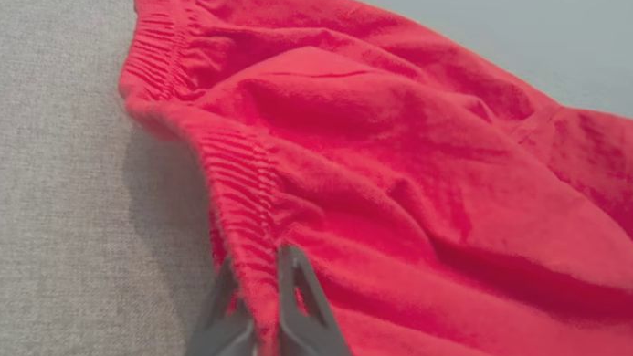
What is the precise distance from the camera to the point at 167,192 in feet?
0.534

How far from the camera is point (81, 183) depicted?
0.152m

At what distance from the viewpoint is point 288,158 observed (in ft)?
0.459

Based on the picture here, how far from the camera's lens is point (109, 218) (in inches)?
5.74

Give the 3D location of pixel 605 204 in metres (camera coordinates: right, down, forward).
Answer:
(0.121, 0.011, 0.199)

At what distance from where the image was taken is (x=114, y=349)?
0.118 meters

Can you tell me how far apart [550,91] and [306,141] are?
288mm

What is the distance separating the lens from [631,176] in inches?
7.81

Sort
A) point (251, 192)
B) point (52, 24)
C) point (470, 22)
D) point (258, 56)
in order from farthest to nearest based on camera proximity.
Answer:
1. point (470, 22)
2. point (52, 24)
3. point (258, 56)
4. point (251, 192)

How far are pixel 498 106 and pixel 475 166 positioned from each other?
118 millimetres

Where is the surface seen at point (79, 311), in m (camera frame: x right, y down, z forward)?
(-0.069, 0.038, 0.121)

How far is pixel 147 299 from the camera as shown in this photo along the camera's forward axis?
0.430 feet

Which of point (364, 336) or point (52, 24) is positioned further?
point (52, 24)

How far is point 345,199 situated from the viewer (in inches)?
5.80

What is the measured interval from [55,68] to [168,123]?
0.097m

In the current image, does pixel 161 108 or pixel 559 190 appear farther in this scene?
pixel 559 190

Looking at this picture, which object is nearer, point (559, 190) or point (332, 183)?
point (332, 183)

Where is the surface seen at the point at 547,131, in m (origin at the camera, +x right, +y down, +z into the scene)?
(0.104, -0.020, 0.217)

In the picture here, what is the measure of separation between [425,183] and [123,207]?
10.9 centimetres

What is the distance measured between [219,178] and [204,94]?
0.161 feet

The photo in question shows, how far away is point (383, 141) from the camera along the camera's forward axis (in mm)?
173

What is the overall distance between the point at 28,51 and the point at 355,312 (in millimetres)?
182

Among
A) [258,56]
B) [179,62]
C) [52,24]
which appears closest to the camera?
[179,62]
